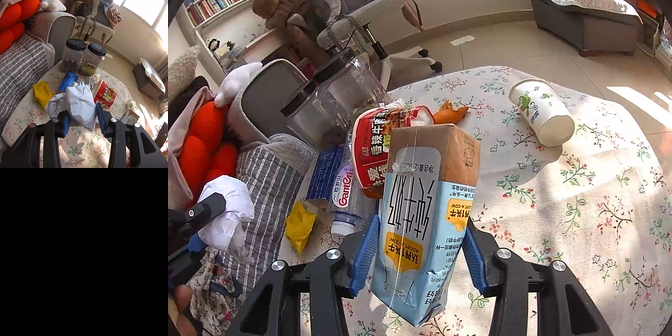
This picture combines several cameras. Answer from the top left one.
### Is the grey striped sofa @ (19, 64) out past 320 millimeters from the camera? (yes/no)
No.

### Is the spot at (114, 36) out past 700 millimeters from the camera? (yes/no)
Yes.

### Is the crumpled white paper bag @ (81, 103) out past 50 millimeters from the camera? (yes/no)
Yes.

